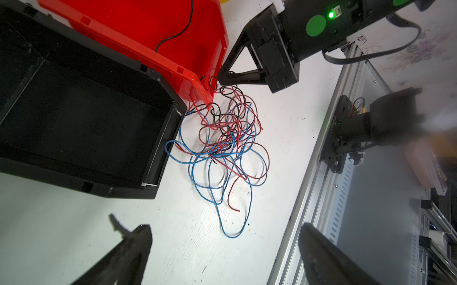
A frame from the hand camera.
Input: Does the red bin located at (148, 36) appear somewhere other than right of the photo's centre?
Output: Yes
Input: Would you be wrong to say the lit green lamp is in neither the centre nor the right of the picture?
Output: Yes
